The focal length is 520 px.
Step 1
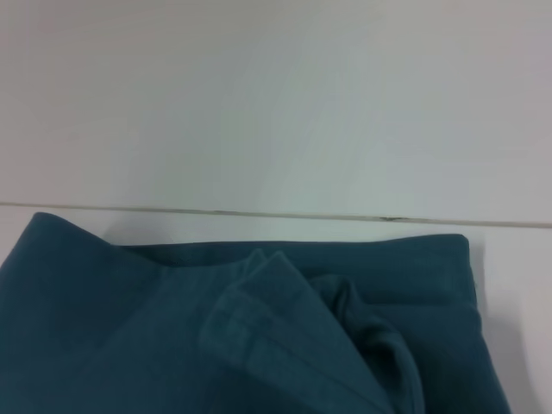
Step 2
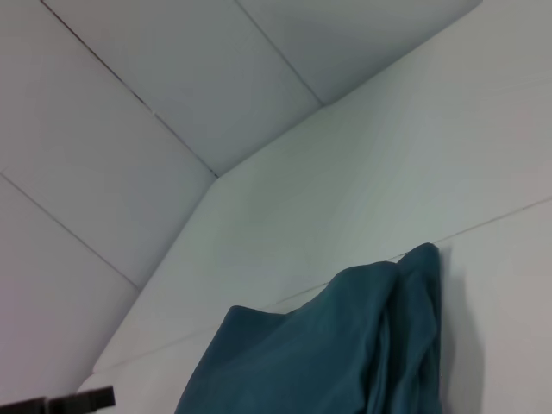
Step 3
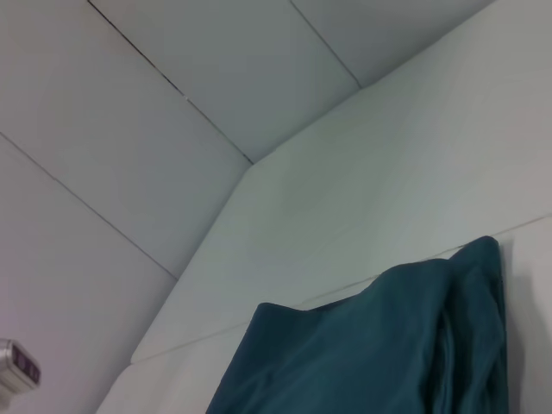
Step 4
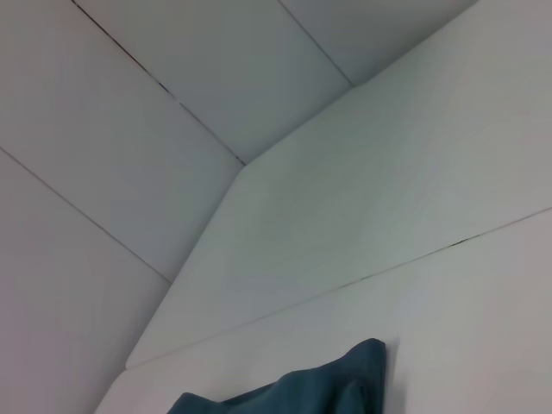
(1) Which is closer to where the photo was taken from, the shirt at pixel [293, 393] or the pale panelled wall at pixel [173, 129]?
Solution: The shirt
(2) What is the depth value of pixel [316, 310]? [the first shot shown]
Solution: About 251 millimeters
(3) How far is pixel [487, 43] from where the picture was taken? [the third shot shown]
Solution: About 777 millimeters
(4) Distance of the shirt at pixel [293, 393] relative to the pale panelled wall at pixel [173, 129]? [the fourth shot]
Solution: About 875 millimeters
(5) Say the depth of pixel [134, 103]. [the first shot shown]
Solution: About 451 millimeters
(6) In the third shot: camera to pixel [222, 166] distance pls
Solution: About 1281 millimeters
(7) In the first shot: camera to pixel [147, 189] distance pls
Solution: About 377 millimeters
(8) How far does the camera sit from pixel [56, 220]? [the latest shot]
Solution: About 983 millimeters
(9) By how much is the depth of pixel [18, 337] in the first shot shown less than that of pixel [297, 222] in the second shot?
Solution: 505 millimeters
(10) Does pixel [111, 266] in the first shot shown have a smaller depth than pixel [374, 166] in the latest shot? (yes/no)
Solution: Yes
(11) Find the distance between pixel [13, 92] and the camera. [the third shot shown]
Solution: About 978 millimeters
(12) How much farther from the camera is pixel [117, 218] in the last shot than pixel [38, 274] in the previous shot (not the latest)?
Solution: 142 millimeters
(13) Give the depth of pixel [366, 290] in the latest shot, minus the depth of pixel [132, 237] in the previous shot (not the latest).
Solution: -546 millimeters
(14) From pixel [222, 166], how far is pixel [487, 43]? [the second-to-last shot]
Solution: About 689 millimeters
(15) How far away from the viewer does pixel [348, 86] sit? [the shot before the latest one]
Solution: About 1075 millimeters
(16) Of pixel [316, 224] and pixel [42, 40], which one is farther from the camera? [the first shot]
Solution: Pixel [42, 40]
